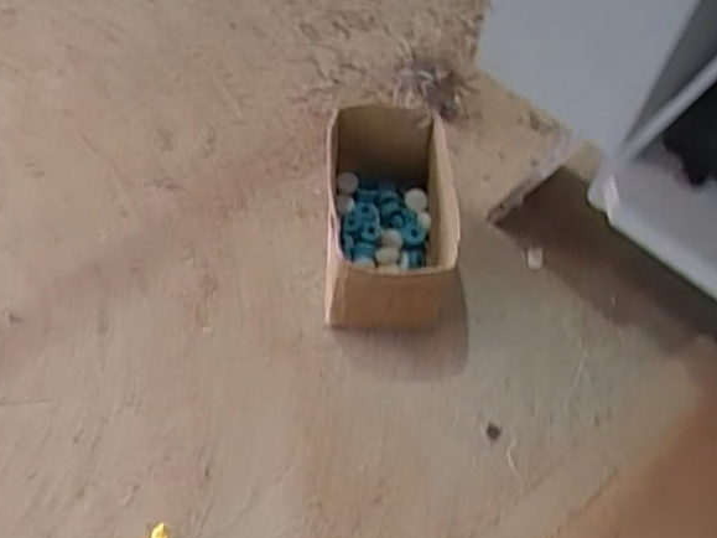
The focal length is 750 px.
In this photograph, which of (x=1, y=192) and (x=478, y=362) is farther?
(x=1, y=192)

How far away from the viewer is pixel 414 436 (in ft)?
3.245

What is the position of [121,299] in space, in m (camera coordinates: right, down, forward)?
(-0.340, 0.044, 1.061)

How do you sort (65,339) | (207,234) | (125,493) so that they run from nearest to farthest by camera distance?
(125,493) → (65,339) → (207,234)

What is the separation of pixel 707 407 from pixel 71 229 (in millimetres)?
953

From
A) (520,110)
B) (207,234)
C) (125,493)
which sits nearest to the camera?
(125,493)

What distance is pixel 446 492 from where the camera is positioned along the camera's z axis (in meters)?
0.952

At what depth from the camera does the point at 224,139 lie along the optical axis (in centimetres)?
125.8

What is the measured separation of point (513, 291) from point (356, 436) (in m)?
0.332

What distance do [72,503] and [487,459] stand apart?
0.530 meters

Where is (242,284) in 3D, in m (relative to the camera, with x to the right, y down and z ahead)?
(-0.170, 0.023, 1.086)

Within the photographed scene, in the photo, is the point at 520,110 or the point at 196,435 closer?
the point at 196,435

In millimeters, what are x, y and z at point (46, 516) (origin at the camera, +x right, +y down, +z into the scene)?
(-379, 300, 884)

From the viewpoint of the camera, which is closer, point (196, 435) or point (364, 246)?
point (196, 435)

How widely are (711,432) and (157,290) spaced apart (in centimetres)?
80.2

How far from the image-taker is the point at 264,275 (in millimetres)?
1099

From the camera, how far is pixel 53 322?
1031 mm

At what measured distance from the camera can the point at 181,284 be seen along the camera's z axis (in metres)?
1.076

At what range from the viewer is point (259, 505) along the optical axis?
915 mm

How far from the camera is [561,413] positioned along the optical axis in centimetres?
103.0

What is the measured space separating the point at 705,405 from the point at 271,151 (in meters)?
0.764

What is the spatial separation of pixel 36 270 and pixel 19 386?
0.587 ft

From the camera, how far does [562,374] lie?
1.061m
